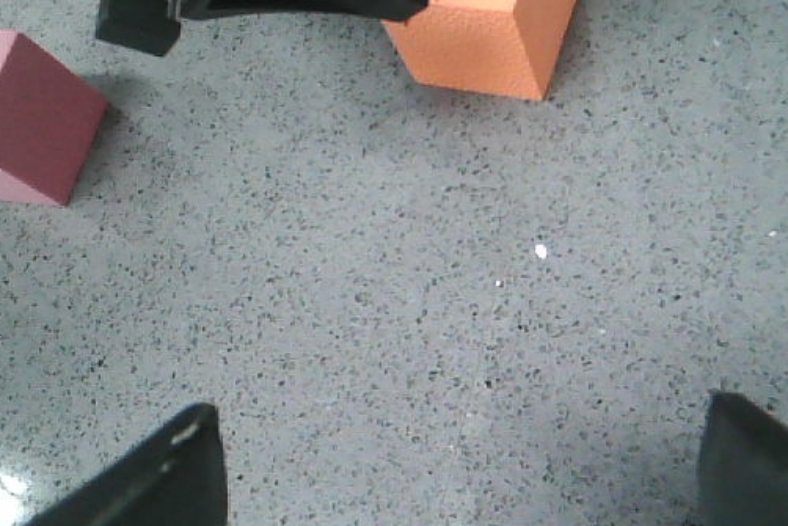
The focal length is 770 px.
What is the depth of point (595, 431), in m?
0.270
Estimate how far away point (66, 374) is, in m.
0.338
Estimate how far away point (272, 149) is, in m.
0.356
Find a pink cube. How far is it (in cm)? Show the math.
Pixel: (32, 113)
Edges: (35, 44), (35, 201)
Apparent size = 201 − 44 = 157 px
Real size ≈ 7.2 cm
Depth = focal length × real size ÷ apparent size = 770 × 7.2 ÷ 157 = 35.3 cm
